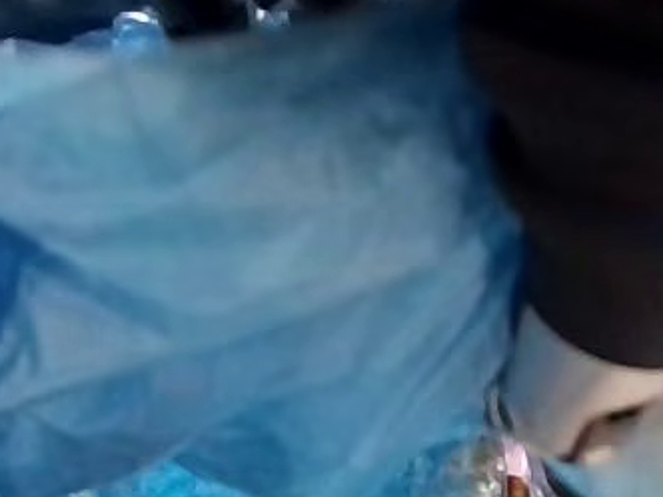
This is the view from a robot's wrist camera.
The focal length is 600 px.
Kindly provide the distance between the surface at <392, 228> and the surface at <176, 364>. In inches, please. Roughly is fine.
2 in.

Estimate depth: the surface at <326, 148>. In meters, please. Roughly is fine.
0.10 m.

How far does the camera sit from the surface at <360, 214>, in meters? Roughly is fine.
0.09 m.

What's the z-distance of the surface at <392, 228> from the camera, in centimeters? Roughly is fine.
9 cm.

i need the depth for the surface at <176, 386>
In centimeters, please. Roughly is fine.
11 cm.

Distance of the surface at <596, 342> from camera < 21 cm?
Yes.

